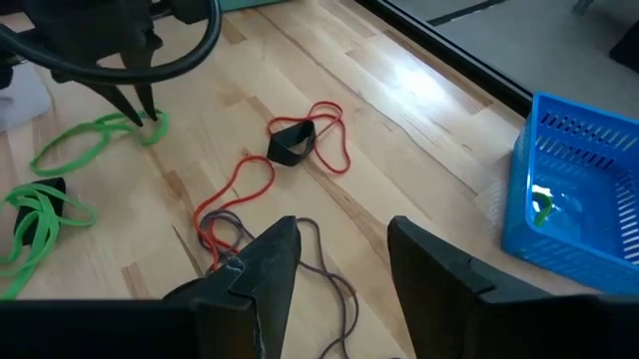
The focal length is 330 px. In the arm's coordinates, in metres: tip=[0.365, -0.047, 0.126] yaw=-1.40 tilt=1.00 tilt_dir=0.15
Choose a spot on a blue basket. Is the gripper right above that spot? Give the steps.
Blue basket: at (575, 154)
Where the gripper would land: (329, 325)
Offset right in the picture ≈ 0.236 m
Offset up in the picture ≈ 0.149 m
Picture right, in the arm's axes = (cos(yaw), sin(yaw)) = (cos(-1.40), sin(-1.40)) = (0.170, -0.985)
Picture up, in the arm's axes = (-sin(yaw), cos(yaw)) = (0.985, 0.170)
Move = offset right * picture right + offset up * picture up = 0.236 * (0.170, -0.985) + 0.149 * (0.985, 0.170) = (0.187, -0.207) m
Target = tip + move = (0.365, -0.047) + (0.187, -0.207) = (0.552, -0.254) m
Length of the move = sqrt(0.187^2 + (-0.207)^2) = 0.279 m
Lined up (within 0.02 m)? 0.279 >= 0.02, so no
